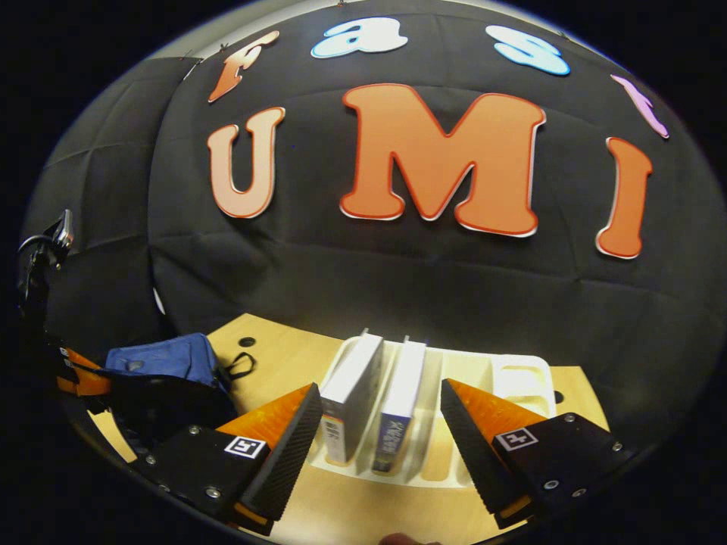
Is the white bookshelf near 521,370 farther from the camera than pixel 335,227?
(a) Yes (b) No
b
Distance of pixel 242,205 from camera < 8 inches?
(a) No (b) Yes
a
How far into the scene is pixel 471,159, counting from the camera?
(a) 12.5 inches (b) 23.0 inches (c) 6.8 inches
a
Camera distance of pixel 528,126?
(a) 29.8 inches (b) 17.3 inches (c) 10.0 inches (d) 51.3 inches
c
